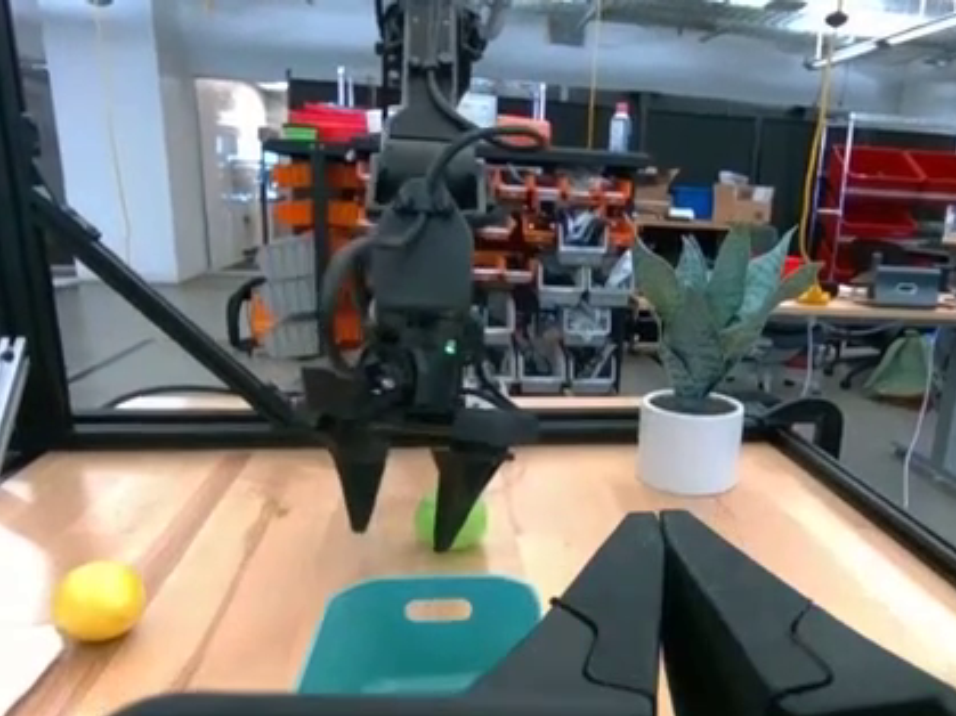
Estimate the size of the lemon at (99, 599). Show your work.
Actual span ≈ 4.3 cm
Edges: (99, 562), (99, 641)
Span in pixels = 641 − 562 = 79 px
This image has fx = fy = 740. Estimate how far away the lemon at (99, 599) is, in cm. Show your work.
Depth = focal length × actual span / span in pixels = 740 × 4.3 / 79 = 40.3 cm
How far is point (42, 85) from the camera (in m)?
3.796
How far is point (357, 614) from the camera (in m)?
0.378
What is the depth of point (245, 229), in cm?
453.5
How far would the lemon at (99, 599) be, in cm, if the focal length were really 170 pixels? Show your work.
Depth = focal length × actual span / span in pixels = 170 × 4.3 / 79 = 9.3 cm
